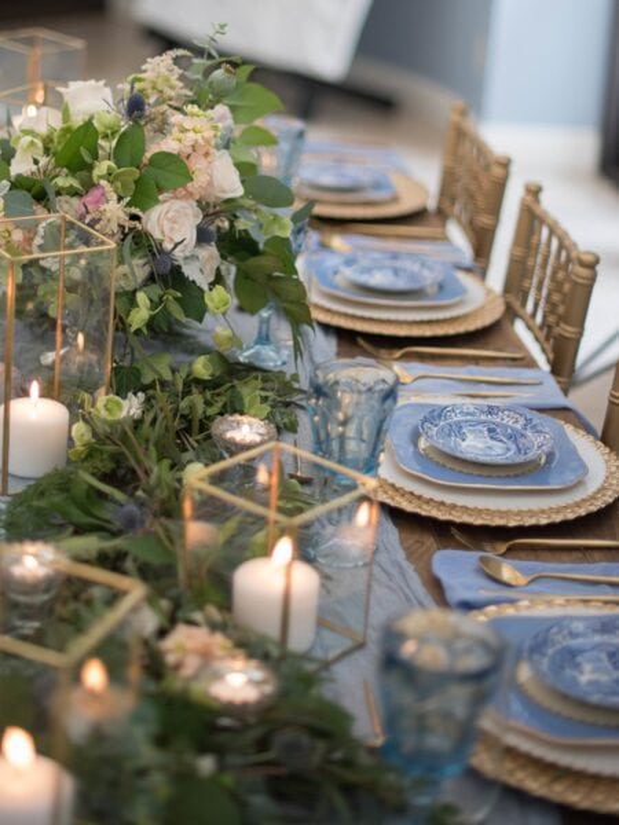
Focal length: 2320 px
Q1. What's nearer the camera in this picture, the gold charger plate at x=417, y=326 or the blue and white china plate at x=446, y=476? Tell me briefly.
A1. The blue and white china plate, it seems.

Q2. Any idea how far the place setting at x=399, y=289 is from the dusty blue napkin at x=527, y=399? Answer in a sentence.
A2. It's about 40 cm.

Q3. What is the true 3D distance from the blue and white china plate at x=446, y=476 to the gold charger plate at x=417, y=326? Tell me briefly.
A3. Around 64 cm.

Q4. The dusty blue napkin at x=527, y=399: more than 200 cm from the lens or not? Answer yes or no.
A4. Yes

